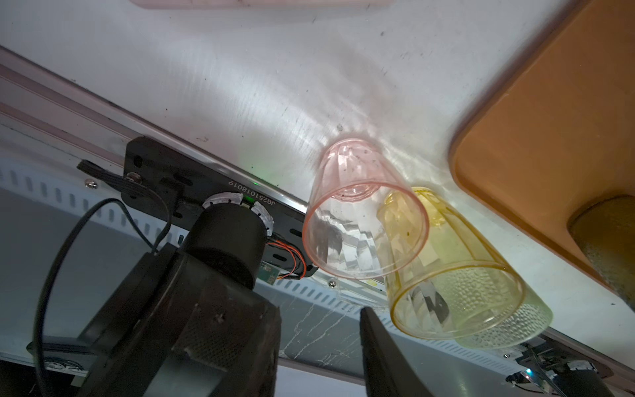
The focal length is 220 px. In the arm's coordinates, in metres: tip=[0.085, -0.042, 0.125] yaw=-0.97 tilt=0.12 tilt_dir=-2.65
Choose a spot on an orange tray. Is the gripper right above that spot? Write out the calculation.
Orange tray: pixel (543, 152)
Spot straight below the gripper: (318, 174)
Offset right in the image: about 0.182 m
Offset up in the image: about 0.025 m
Image right, in the arm's axes = (cos(yaw), sin(yaw)) = (cos(-0.97), sin(-0.97)) = (0.565, -0.825)
Image up, in the arm's axes = (-sin(yaw), cos(yaw)) = (0.825, 0.565)
Move = offset right * image right + offset up * image up = 0.182 * (0.565, -0.825) + 0.025 * (0.825, 0.565) = (0.123, -0.136) m
Goal = tip + move = (0.085, -0.042) + (0.123, -0.136) = (0.208, -0.178) m
Length of the move = sqrt(0.123^2 + (-0.136)^2) = 0.183 m
Lined up (within 0.02 m)? 0.183 >= 0.02, so no
